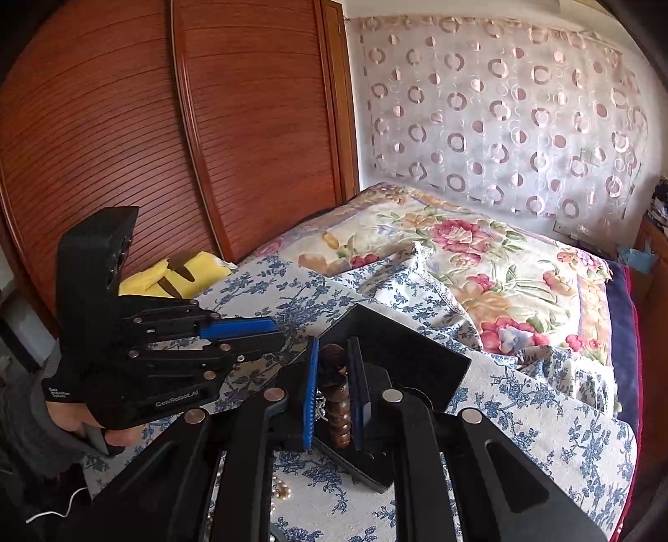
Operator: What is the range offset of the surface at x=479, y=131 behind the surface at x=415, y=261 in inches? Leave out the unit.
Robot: 24.8
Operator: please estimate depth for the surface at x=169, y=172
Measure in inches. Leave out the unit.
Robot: 27.1
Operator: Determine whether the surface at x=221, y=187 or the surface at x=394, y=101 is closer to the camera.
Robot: surface at x=221, y=187
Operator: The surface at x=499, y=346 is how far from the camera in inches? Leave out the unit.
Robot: 21.0
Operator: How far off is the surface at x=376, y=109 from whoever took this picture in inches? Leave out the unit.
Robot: 72.3
